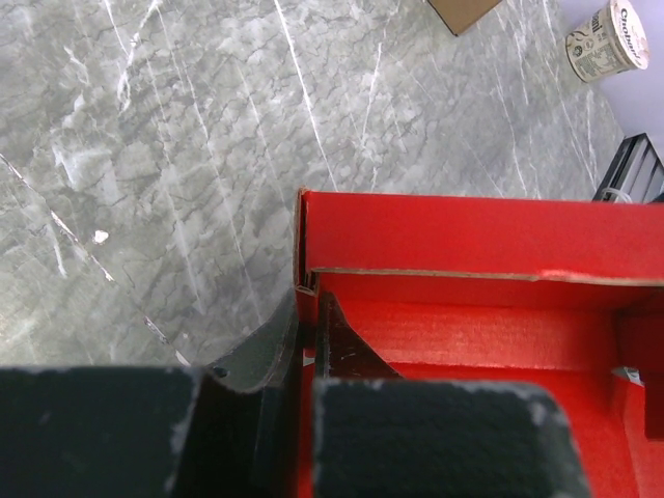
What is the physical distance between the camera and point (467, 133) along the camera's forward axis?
1.159ft

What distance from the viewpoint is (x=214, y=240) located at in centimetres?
21.7

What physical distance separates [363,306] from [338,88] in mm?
185

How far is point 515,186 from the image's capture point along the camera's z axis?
14.93 inches

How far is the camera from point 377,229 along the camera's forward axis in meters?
0.089

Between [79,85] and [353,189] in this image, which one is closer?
[79,85]

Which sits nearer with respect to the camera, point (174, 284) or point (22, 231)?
point (22, 231)

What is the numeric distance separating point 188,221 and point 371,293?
4.44 inches

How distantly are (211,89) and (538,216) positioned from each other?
0.653 feet

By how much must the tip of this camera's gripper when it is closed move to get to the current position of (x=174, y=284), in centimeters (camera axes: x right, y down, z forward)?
(-7.2, -0.1, 5.3)

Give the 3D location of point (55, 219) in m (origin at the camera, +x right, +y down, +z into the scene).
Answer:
(-0.123, -0.014, 0.179)

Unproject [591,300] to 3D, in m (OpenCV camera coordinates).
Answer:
(0.092, 0.017, 0.141)

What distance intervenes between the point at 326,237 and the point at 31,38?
19.4 centimetres

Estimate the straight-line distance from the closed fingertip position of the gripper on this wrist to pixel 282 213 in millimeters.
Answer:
103

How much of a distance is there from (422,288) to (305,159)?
143 millimetres

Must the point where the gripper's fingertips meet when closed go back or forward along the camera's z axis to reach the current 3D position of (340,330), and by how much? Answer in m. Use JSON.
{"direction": "back", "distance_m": 0.047}

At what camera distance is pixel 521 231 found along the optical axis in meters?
0.090

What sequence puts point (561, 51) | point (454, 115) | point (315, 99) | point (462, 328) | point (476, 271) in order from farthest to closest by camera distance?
1. point (561, 51)
2. point (454, 115)
3. point (315, 99)
4. point (462, 328)
5. point (476, 271)

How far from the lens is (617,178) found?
0.510 meters

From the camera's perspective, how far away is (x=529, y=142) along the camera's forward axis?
0.407 m

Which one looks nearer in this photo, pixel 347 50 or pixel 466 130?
pixel 347 50

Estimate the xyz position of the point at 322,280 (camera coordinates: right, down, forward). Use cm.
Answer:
(-0.3, 1.0, 14.0)

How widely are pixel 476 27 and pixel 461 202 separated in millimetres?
380

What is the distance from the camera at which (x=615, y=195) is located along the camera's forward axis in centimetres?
49.7

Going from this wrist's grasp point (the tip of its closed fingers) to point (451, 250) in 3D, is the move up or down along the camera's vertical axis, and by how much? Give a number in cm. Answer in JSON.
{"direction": "up", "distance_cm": 1.8}

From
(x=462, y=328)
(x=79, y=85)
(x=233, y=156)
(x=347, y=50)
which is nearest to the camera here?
(x=462, y=328)

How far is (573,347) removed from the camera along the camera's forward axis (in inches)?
6.03
